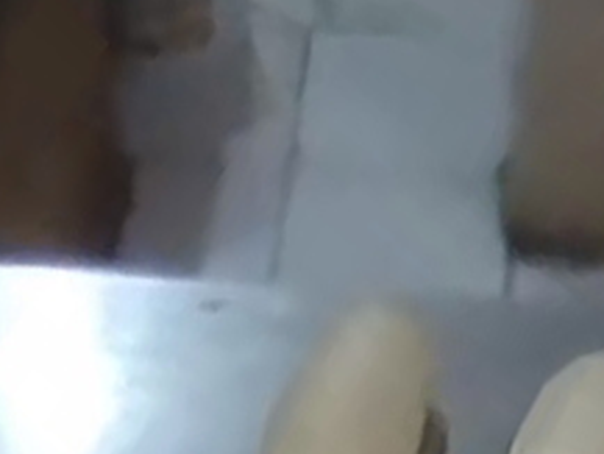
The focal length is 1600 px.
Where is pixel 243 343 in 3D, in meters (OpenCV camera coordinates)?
(-0.031, 0.063, 0.854)

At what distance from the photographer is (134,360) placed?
837 mm

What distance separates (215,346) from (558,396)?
0.201 meters

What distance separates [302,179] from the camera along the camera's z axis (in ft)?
6.593

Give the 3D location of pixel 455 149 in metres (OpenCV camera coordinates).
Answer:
(0.202, -0.103, 2.113)

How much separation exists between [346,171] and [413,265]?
0.491 ft

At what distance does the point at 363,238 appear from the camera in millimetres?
2027

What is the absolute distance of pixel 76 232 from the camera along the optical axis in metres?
2.220

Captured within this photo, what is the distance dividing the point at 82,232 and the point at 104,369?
1415mm

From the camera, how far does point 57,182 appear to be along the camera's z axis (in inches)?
85.71

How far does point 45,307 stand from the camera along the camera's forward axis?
86.6 cm

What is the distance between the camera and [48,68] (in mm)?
2124

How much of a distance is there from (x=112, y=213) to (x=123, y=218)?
0.018 meters

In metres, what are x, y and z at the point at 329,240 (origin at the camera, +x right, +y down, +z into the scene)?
(0.035, 0.018, 2.008)

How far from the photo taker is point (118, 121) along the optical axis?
225.5 centimetres

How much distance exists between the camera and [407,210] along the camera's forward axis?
2.012 meters

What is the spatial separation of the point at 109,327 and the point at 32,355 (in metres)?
0.048

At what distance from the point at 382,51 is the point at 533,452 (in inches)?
54.43
